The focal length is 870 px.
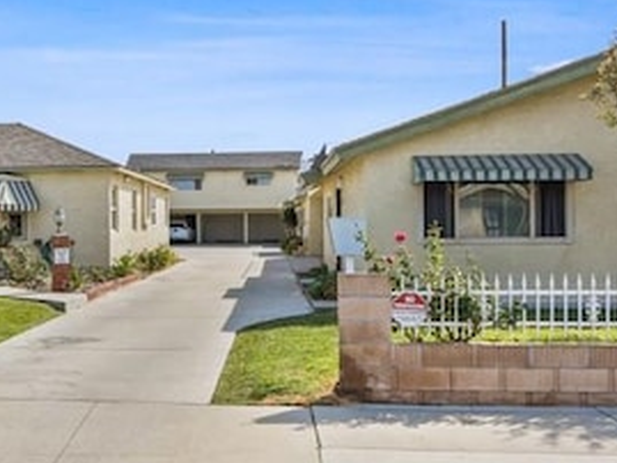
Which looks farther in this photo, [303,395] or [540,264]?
[540,264]

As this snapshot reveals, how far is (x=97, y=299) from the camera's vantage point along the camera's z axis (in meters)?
17.5

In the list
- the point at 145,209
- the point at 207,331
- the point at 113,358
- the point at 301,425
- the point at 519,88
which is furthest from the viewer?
the point at 145,209

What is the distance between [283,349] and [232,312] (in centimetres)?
505

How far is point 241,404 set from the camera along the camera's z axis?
7937 millimetres

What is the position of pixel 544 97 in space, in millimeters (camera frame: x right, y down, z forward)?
(3993, -2306, 15633)

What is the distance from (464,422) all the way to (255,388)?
2042mm

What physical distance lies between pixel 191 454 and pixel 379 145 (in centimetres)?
993

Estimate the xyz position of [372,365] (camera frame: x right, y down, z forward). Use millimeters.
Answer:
(554, 1205, 7984)

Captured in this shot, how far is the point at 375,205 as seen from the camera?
1566 centimetres

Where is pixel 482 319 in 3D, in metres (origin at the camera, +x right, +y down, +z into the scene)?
(1.59, 0.82, 8.39)

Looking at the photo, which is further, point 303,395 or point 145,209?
point 145,209

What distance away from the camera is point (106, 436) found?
6.83 meters

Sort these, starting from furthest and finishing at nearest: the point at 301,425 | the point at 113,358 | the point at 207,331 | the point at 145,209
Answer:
1. the point at 145,209
2. the point at 207,331
3. the point at 113,358
4. the point at 301,425

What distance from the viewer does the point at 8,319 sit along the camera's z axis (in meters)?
13.5

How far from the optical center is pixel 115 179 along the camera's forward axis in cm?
2375

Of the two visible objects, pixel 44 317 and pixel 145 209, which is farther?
pixel 145 209

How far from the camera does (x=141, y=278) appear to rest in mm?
23150

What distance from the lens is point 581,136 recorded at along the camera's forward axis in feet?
51.4

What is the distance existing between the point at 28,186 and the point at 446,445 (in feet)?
57.6

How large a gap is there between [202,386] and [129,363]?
5.43 feet

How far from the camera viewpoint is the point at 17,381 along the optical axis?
885cm

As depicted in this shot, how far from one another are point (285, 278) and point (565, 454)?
649 inches
